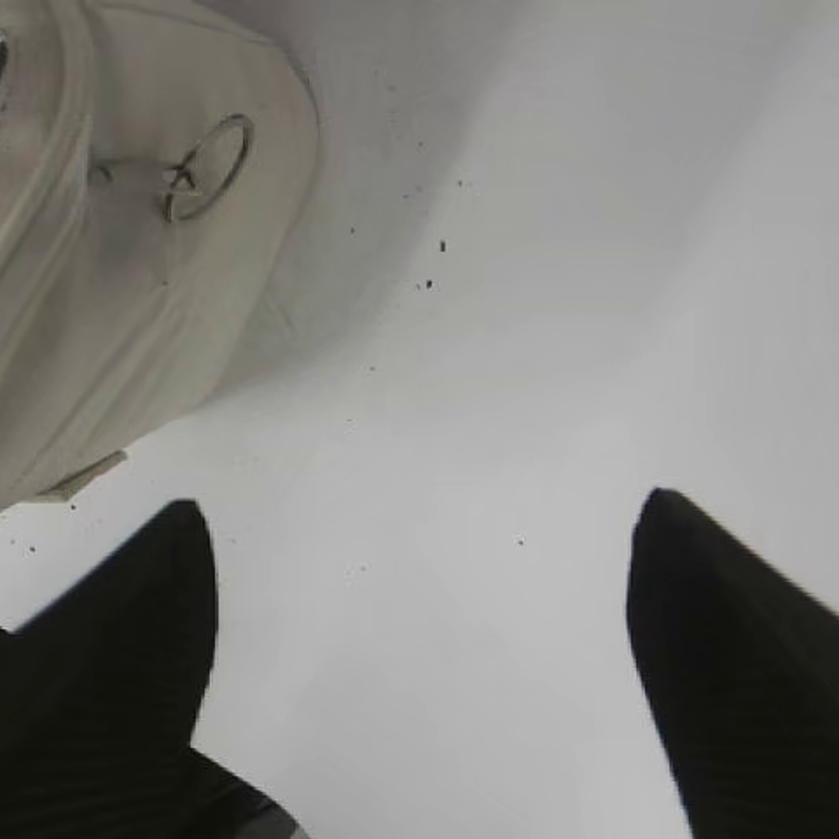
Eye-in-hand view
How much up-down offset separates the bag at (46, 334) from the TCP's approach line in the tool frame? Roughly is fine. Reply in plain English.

Shift 1 centimetre up to line up.

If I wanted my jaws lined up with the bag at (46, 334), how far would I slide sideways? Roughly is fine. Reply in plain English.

8 centimetres to the left, roughly.

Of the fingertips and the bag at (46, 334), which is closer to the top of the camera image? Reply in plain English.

The bag at (46, 334) is nearer the top of the camera image than the fingertips.

